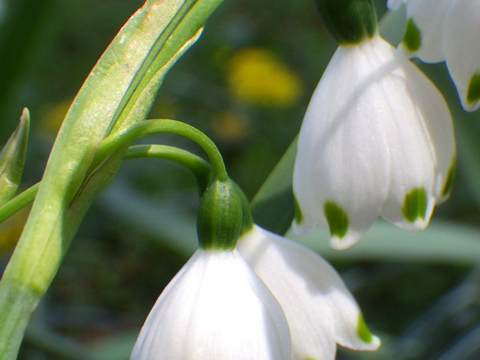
Prompt: To grasp the white petal at x=345, y=146, what opening width is needed? Tell me briefly.
Response: 7 mm, roughly.

Prompt: I'd like to know which is nearer the camera: the white petal at x=345, y=146 or the blurred grass blade at x=470, y=251. Answer in a sentence.
Response: The white petal sits closer.

Prompt: The white petal at x=345, y=146, length end to end? Answer in a sentence.
Response: It's about 15 mm long.

Prompt: Tell me the distance between the white petal at x=345, y=146 and the blurred grass blade at x=470, y=251. Tell me briefly.
Response: Best guess: 74 mm.

